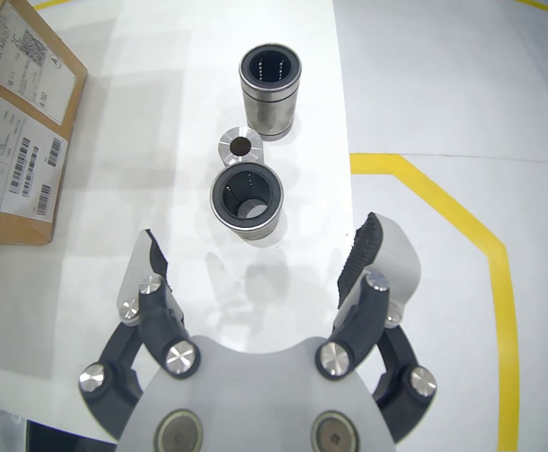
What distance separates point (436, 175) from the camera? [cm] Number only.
82.4
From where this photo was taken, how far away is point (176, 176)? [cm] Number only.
22.2
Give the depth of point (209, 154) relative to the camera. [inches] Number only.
8.9
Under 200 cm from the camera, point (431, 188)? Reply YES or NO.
YES
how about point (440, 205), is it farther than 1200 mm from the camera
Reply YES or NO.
NO
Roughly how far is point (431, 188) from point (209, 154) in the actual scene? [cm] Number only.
95.9
